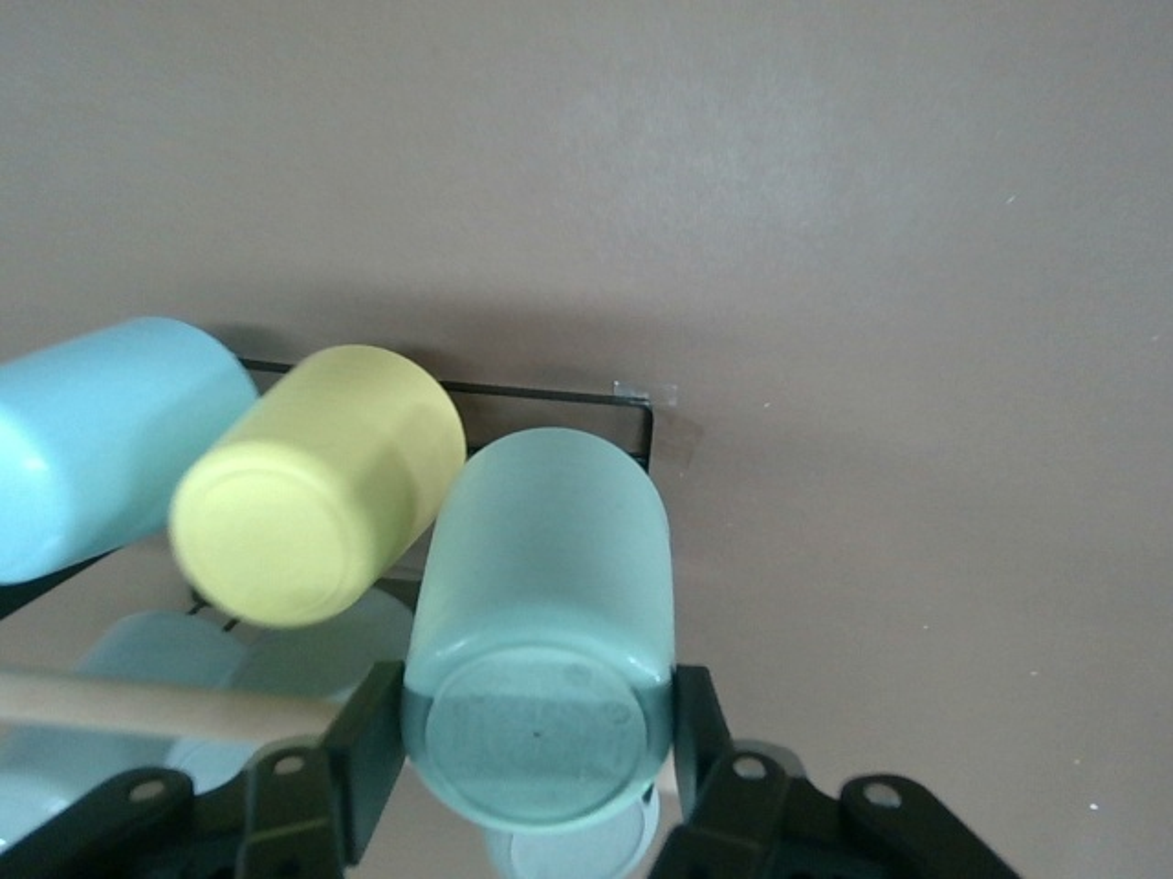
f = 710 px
**For someone being photographed and looking back at this camera, is the blue cup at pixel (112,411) on their left or right?**
right

**If the blue cup were shoved sideways into the pale mint green plastic tumbler at pixel (539,658), which side of the blue cup would take the hit, left or right, as the camera sees it?**
right

**Which edge of the photo, right or left, is the yellow tumbler at pixel (327,480) farther from?**
right

**If a second camera were placed far out along the first camera's view direction, facing back at it, which object would it see as closer, the blue cup or the pale mint green plastic tumbler at pixel (539,658)?**
the blue cup

**If columns are counted from the image's right edge, is the yellow tumbler at pixel (327,480)'s column number minus the pale mint green plastic tumbler at pixel (539,658)'s negative or positive?**
positive

**If you read the image row by row starting at the bottom edge, which of the yellow tumbler at pixel (327,480) or the pale mint green plastic tumbler at pixel (539,658) comes up first?**
the pale mint green plastic tumbler

